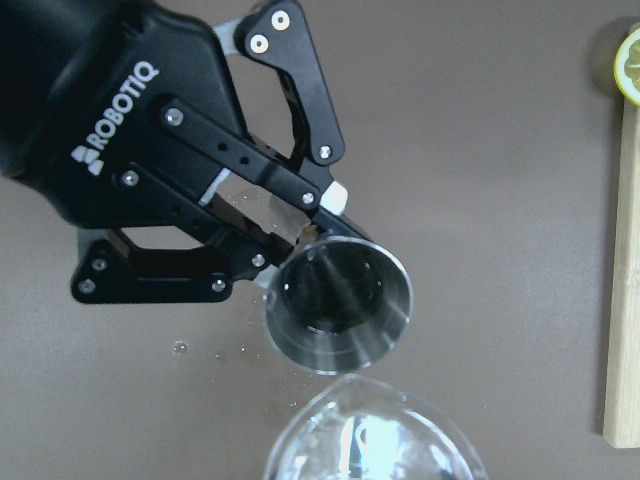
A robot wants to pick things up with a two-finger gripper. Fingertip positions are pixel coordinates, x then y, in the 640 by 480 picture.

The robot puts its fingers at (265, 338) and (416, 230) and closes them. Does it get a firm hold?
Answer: Yes

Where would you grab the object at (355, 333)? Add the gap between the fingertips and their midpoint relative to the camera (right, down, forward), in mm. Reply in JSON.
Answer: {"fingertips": [[245, 288], [431, 286]], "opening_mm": 71, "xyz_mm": [6, 19, 177]}

